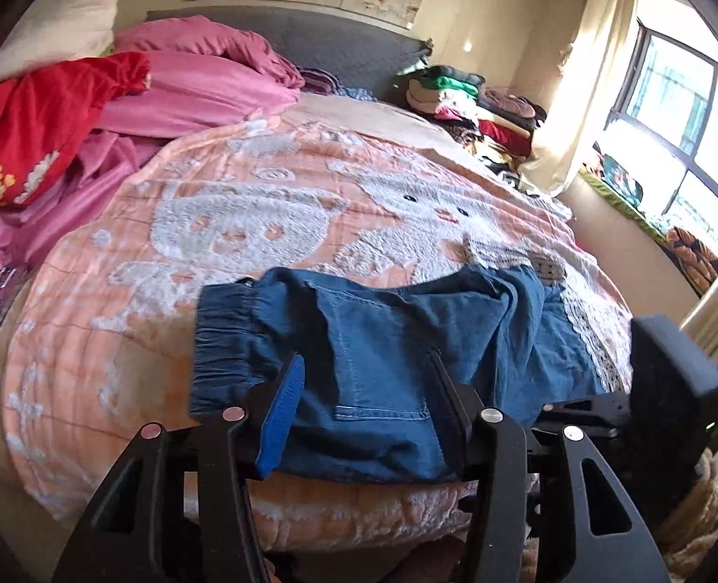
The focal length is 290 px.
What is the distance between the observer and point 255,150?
1.498 feet

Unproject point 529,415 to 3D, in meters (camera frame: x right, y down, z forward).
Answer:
(0.160, 0.117, 0.221)

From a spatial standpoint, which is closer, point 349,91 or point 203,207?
point 203,207

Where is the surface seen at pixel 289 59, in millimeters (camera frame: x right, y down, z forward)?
(-466, -1557, 1451)

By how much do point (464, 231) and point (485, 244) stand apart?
0.041 m

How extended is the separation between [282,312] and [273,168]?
1.158ft

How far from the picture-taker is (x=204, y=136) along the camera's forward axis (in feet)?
1.422

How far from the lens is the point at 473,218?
50.2cm

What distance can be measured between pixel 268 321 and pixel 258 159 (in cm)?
38.3

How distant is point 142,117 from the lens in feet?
0.967

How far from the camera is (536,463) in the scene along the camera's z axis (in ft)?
0.189

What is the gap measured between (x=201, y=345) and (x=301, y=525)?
0.130 metres

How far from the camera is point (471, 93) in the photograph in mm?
1560

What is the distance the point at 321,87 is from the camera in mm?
1423

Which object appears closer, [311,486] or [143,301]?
[311,486]

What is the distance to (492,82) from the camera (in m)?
2.009

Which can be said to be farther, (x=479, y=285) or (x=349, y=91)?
(x=349, y=91)
